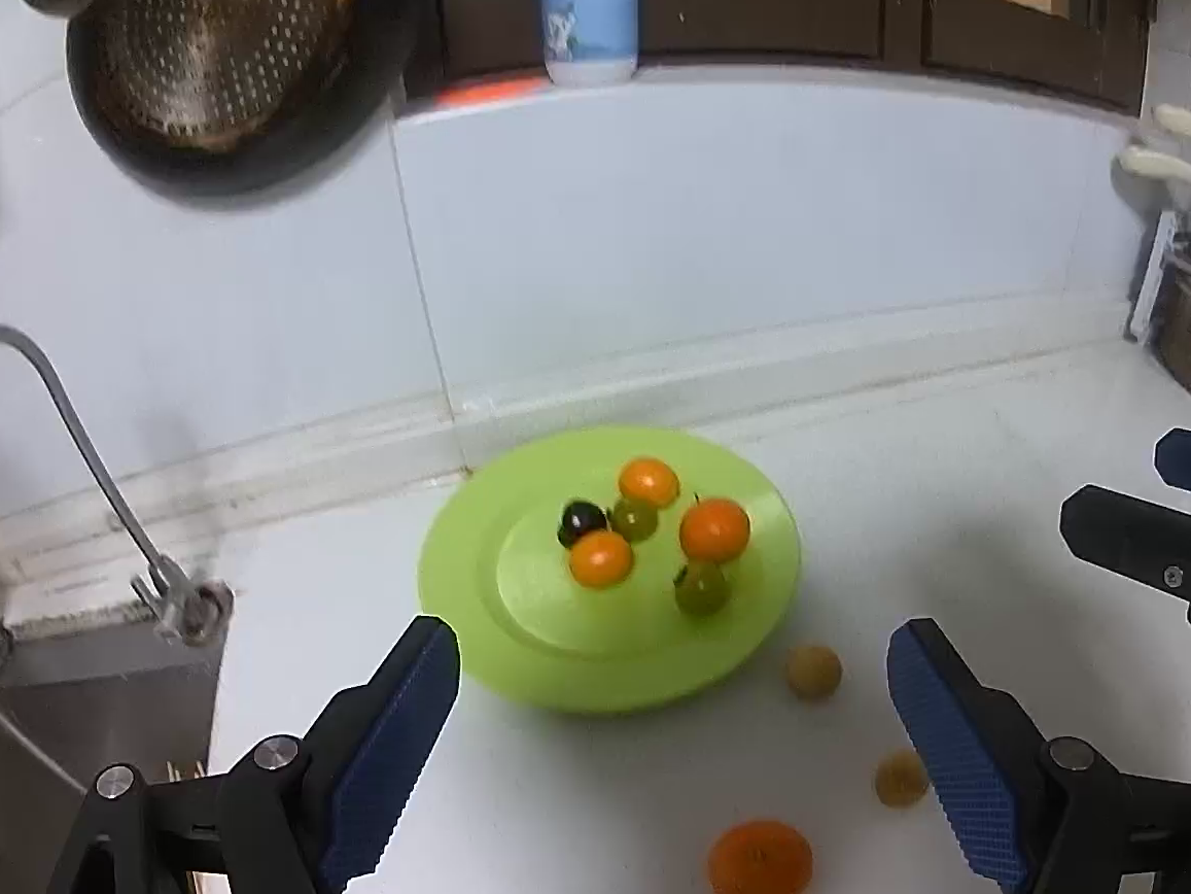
Width of the lime green plate at <474, 633> please.
Answer: Approximately 21.8 centimetres.
Ranking the orange mandarin at <761, 865> and the lime green plate at <474, 633> by distance from the camera, which comes out farther?
Answer: The lime green plate.
